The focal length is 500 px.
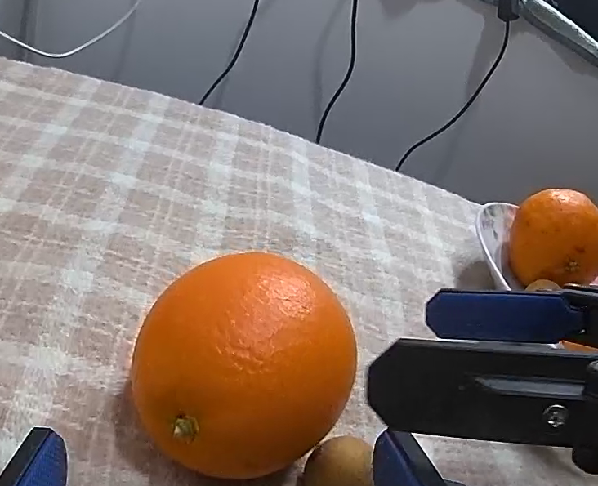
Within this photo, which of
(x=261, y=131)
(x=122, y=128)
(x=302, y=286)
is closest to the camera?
(x=302, y=286)

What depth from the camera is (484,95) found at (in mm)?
539

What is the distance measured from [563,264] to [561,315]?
14.2cm

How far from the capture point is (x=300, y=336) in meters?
0.126

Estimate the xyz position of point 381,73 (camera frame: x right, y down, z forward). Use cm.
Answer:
(9.3, -18.3, 51.9)

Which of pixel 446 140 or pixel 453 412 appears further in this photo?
pixel 446 140

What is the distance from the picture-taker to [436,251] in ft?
1.030

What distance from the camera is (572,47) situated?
1.632 feet

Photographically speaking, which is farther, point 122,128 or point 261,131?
point 261,131

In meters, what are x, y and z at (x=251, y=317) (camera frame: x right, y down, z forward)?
(-0.012, 0.018, 0.123)

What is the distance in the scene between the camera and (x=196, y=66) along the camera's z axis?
49.6 centimetres

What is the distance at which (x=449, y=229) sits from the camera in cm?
34.7

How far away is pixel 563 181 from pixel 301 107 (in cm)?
36.8

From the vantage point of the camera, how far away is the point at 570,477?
206mm

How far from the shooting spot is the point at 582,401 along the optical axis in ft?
0.248

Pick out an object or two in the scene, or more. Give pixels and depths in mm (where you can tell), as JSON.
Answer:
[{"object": "white floral plate", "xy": [493, 241]}, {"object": "small tan fruit", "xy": [340, 474], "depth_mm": 140}, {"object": "large orange", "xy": [245, 363], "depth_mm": 116}]

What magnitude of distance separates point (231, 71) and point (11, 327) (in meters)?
0.413
